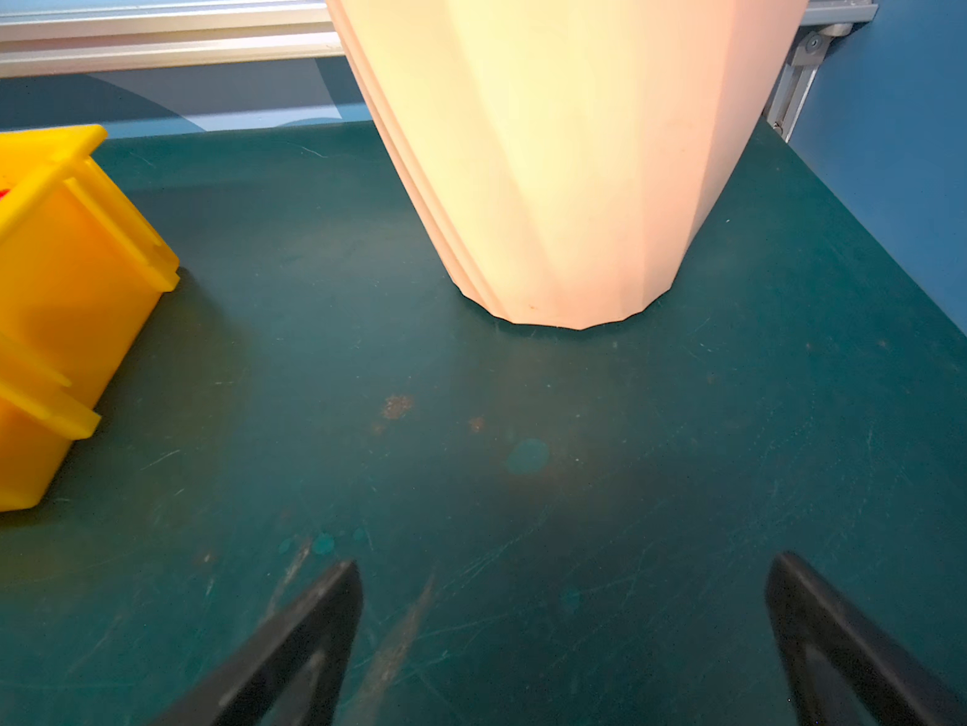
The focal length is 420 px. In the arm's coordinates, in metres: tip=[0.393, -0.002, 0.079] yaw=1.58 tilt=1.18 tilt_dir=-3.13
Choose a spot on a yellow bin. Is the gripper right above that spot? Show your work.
Yellow bin: at (63, 264)
Where the gripper would land: (559, 653)
Gap right in the picture ≈ -0.229 m
Gap up in the picture ≈ 0.131 m
Picture right, in the arm's axes = (cos(yaw), sin(yaw)) = (cos(1.58), sin(1.58)) = (-0.009, 1.000)
Picture up, in the arm's axes = (-sin(yaw), cos(yaw)) = (-1.000, -0.009)
Move = gap right * picture right + gap up * picture up = -0.229 * (-0.009, 1.000) + 0.131 * (-1.000, -0.009) = (-0.129, -0.230) m
Target = tip + move = (0.393, -0.002) + (-0.129, -0.230) = (0.264, -0.232) m
Length of the move = sqrt((-0.129)^2 + (-0.230)^2) = 0.264 m
Lined up (within 0.02 m)? 0.264 >= 0.02, so no
